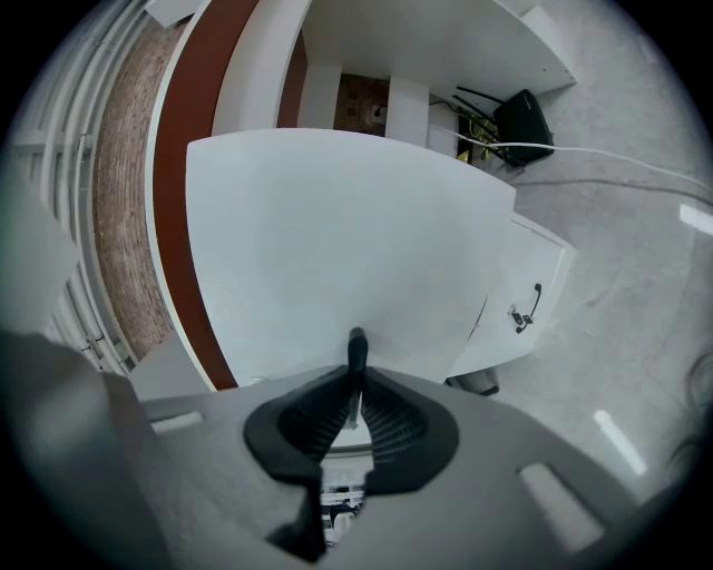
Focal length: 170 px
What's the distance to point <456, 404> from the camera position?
About 5.7cm
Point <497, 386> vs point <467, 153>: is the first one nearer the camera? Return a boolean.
True
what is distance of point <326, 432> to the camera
About 7.7cm
